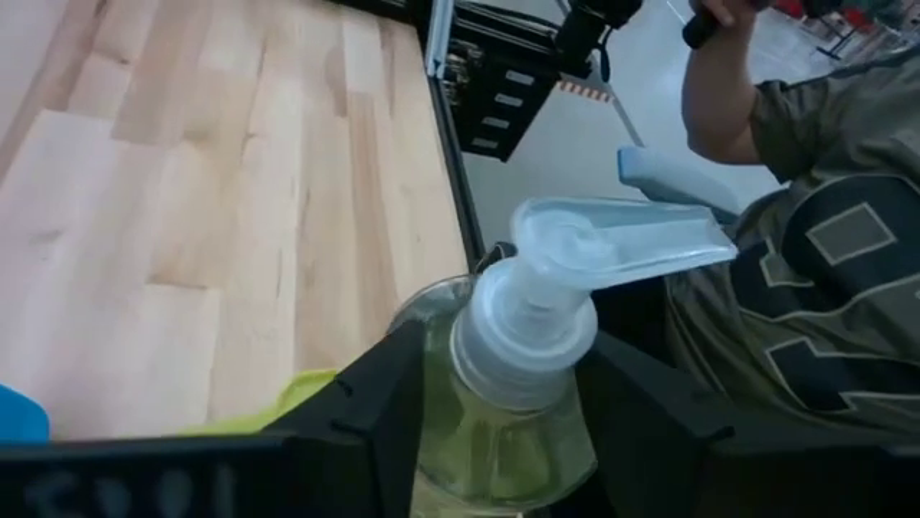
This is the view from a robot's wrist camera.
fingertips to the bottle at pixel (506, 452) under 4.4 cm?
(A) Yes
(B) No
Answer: A
